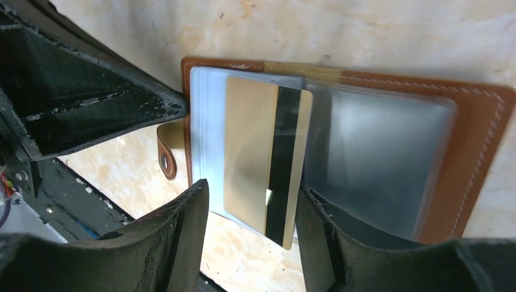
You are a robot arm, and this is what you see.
> How far would the fingers have to move in a straight line to touch the card holder at (482, 100), in mm?
~110 millimeters
